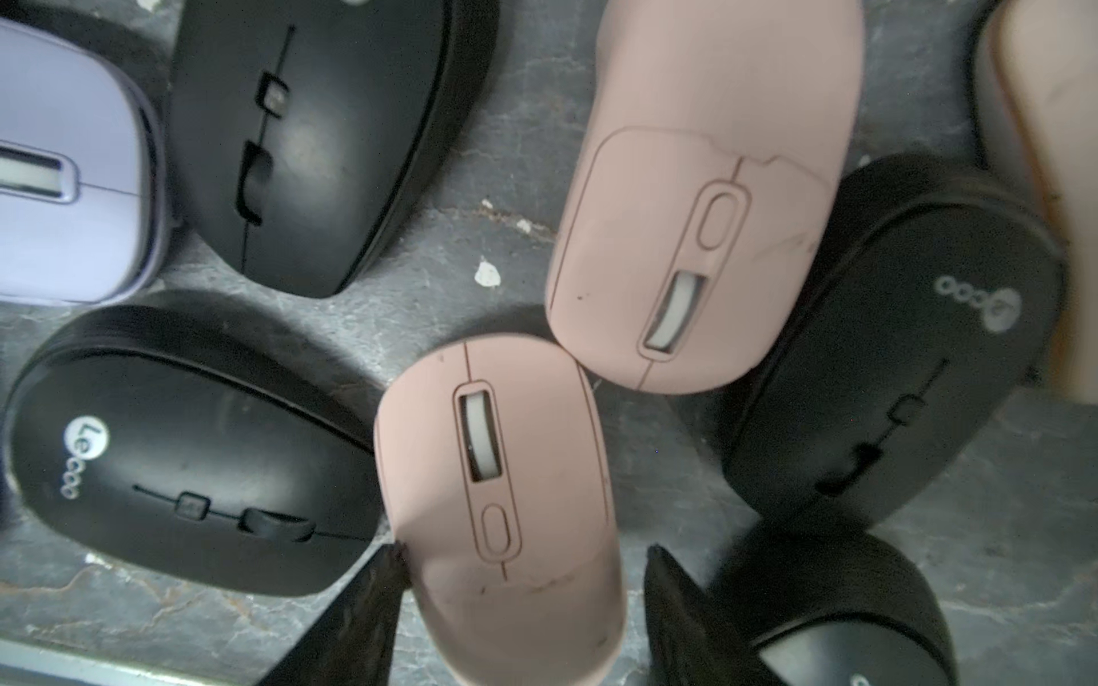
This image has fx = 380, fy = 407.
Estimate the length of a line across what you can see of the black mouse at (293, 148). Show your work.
Physical size ≈ 6.5 cm
Opposite edges: (168, 148), (448, 148)
Size in the image = 448 - 168 = 280 px
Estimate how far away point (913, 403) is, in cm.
9.0
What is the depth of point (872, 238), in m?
0.087
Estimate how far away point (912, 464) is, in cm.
9.8
